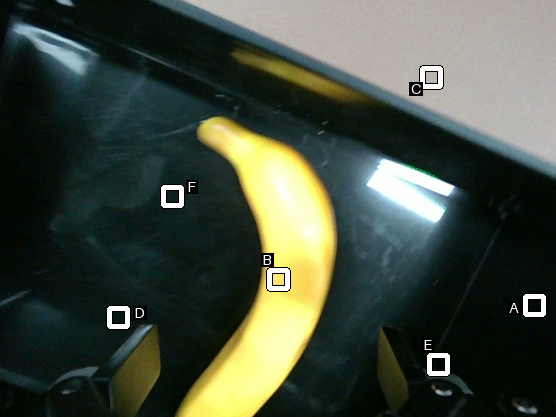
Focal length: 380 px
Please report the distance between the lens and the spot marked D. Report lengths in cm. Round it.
23
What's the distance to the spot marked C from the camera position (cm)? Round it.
20
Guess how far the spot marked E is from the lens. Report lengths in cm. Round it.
22
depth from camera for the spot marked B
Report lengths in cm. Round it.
18
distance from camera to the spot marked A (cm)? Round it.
18
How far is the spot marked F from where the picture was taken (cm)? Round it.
22
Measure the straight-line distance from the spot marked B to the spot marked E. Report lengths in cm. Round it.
12
